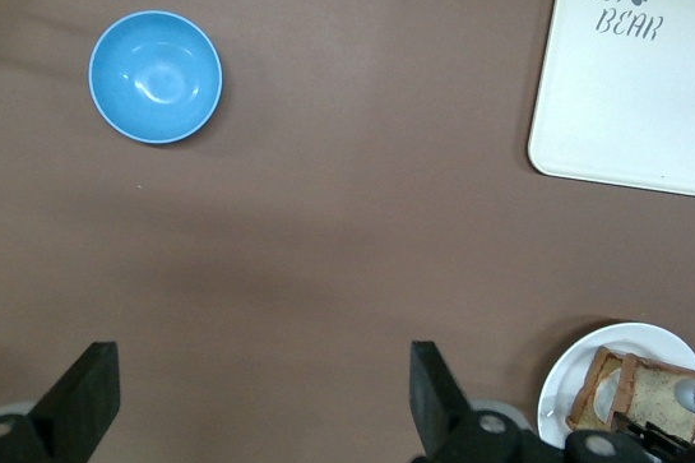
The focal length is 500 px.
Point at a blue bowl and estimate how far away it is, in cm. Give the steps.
Location: (156, 77)
Endpoints: (88, 77), (222, 77)
Apparent span = 222 − 88 = 134 px
Actual span ≈ 13.5 cm
Depth = focal length × actual span / apparent span = 500 × 13.5 / 134 = 50.4 cm
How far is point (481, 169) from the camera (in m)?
0.592
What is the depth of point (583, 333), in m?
0.625
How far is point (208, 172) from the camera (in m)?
0.568
